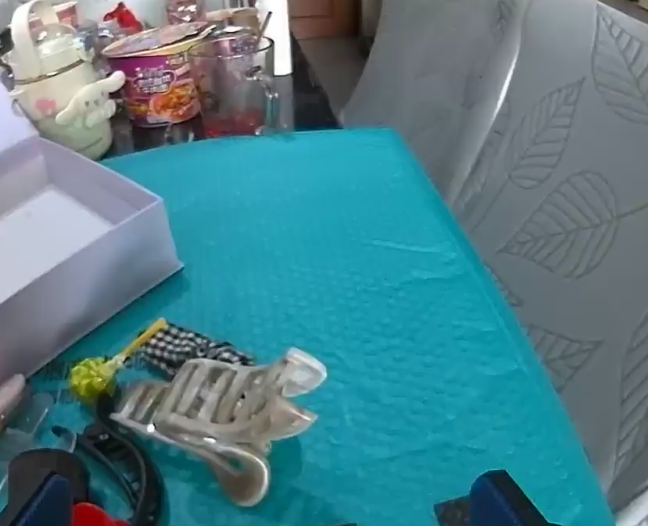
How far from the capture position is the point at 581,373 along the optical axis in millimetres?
350

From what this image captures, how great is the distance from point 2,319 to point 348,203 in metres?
0.26

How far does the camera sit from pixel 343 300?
0.30 meters

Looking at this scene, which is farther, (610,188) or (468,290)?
(610,188)

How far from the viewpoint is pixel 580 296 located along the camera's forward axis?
36.9 centimetres

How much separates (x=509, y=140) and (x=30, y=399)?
1.542 feet

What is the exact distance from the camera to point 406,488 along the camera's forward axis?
0.677 ft

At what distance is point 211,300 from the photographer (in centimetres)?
30.3

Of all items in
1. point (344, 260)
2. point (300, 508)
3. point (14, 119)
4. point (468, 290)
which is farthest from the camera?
point (14, 119)

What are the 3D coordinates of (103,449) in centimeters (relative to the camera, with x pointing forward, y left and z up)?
(20.0, 10.5, -8.8)

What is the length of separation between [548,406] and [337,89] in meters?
2.79

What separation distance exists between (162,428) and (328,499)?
0.08 m

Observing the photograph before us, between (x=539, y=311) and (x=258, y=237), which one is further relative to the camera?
(x=539, y=311)

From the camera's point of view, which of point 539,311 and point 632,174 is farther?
point 539,311

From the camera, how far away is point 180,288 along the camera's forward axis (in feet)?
1.03

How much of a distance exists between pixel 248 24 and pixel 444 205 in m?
0.59

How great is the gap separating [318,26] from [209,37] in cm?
357.0

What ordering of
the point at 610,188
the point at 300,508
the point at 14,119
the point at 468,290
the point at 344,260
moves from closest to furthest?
the point at 300,508, the point at 468,290, the point at 344,260, the point at 610,188, the point at 14,119

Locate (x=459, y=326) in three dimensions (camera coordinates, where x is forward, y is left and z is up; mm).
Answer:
(277, -81, -36)

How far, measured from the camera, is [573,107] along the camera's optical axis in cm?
39.3

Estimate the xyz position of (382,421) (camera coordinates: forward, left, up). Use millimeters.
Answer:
(235, -31, -80)

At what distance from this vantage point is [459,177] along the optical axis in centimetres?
71.2

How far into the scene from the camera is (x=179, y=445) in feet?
0.66
